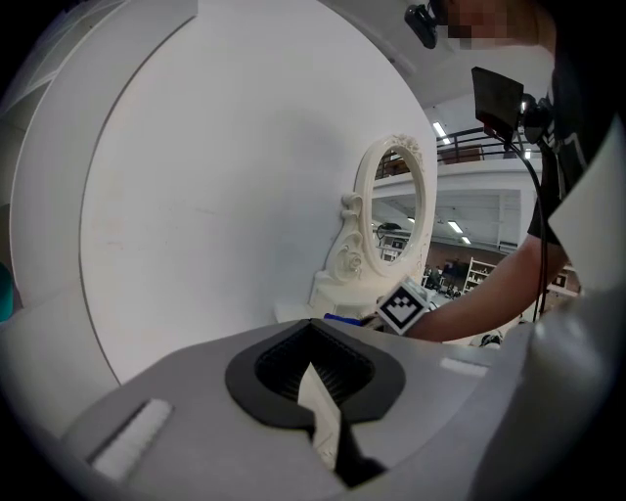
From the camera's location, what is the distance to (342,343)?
75 mm

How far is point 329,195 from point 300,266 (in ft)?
0.85

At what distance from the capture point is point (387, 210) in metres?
4.13

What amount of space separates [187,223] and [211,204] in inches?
3.26

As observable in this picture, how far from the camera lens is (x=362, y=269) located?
55.7 cm

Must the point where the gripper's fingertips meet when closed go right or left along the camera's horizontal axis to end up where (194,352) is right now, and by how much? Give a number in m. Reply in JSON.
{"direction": "left", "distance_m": 0.068}

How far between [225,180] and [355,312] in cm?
52.3

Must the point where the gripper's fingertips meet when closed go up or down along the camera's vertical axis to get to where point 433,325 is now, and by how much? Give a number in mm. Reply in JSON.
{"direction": "down", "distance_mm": 68}

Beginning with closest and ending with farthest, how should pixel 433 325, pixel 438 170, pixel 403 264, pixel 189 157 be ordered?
pixel 433 325, pixel 189 157, pixel 403 264, pixel 438 170

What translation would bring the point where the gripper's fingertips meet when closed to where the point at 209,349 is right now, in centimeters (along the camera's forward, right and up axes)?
(-4.9, -6.1, -0.1)

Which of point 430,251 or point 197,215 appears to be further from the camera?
point 430,251

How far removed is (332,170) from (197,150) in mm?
417

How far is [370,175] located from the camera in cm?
48.9

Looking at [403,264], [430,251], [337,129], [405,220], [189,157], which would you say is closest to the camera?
[189,157]

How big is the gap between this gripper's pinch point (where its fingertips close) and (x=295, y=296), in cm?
40.3

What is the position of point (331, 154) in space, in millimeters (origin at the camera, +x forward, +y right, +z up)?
(459, 74, 325)

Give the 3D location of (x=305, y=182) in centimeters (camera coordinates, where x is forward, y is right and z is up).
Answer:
(44.2, -1.3, 20.6)

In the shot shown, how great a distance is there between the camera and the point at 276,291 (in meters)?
0.46

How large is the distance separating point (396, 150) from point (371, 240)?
479 mm

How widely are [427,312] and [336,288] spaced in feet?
1.06

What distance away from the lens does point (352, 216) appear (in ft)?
1.61

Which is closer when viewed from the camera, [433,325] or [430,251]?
[433,325]

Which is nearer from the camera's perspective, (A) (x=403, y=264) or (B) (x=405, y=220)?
(A) (x=403, y=264)

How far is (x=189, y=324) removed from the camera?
1.158 feet

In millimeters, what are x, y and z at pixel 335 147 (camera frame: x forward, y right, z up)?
(460, 89, 356)

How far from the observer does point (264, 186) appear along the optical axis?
394 millimetres

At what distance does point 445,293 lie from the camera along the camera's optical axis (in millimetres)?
4453
